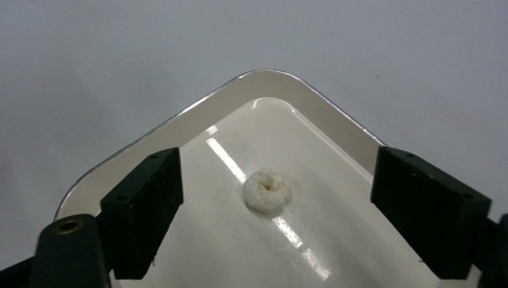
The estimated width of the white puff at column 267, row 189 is 0.02 m.
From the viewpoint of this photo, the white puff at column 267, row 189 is 0.13 m away.
